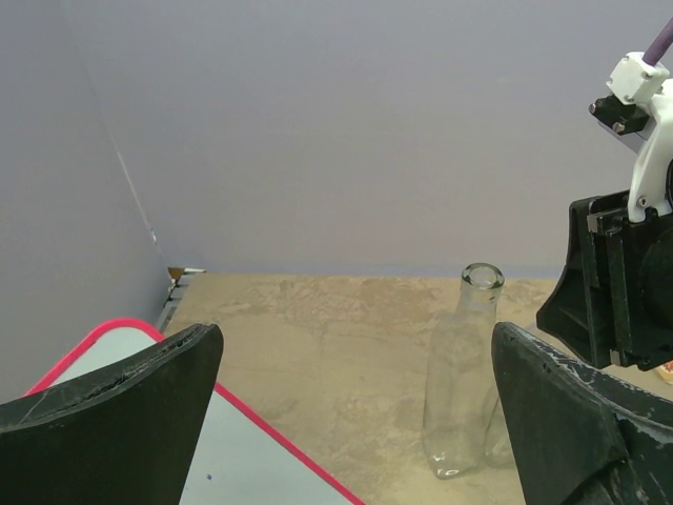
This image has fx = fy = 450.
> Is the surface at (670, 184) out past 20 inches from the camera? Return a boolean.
False
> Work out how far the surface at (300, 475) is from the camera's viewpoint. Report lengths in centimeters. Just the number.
34.8
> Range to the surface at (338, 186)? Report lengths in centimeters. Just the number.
61.7
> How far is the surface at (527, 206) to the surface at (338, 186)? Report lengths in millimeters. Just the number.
259
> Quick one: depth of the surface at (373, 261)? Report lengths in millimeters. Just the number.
690
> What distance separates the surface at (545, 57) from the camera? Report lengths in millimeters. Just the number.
475
